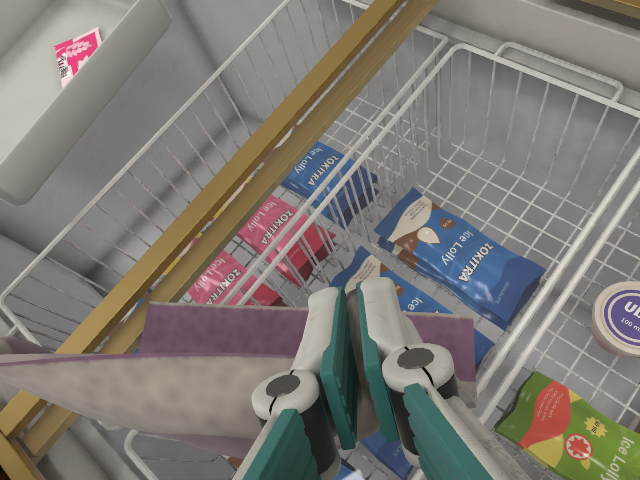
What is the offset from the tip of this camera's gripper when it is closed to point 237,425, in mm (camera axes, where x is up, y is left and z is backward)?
(-33, 41, -5)

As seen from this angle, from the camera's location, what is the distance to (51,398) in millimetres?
194

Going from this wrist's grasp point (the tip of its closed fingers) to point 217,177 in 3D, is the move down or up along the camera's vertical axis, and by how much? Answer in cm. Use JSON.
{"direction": "up", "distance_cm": 8.5}

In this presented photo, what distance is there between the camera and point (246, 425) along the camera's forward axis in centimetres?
17.3

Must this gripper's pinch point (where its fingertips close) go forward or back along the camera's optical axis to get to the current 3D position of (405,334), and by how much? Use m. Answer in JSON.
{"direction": "back", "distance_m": 0.030}

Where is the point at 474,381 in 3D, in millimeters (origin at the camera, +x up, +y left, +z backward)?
(-88, -96, -312)

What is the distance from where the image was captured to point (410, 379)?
0.11 metres

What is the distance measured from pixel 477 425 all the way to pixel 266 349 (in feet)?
0.86

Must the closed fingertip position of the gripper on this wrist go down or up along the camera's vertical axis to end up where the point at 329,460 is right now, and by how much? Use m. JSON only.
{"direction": "down", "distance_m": 0.023}

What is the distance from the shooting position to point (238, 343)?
35.9 cm

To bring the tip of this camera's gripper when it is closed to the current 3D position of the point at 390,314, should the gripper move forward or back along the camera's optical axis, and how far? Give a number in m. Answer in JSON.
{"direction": "back", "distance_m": 0.020}

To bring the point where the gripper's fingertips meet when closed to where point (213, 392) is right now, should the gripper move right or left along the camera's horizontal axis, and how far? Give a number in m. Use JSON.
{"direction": "left", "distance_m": 0.050}

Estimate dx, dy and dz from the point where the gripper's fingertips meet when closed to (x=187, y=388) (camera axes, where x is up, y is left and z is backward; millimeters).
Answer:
(-21, 60, -9)

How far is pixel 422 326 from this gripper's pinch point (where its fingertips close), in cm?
17.7

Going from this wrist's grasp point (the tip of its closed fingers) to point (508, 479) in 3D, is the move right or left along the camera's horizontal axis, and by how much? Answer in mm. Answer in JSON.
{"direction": "right", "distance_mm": 17}

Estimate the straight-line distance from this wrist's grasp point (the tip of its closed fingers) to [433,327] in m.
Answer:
0.18

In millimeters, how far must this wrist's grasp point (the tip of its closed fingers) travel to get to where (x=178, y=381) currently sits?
67

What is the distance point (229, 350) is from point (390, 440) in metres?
0.24

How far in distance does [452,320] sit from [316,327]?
0.20 metres

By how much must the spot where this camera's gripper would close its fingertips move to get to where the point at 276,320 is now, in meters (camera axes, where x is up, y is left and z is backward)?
(-0.026, 0.044, -0.190)
